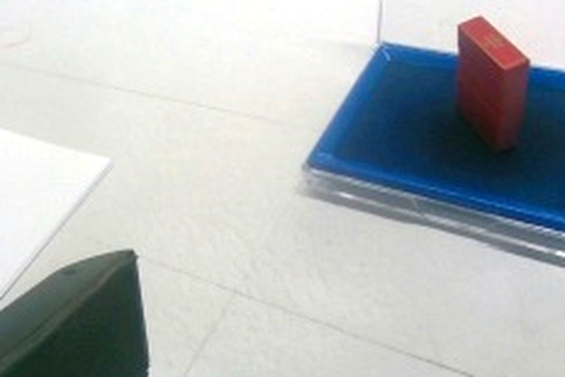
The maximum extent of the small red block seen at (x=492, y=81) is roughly 4.6cm.
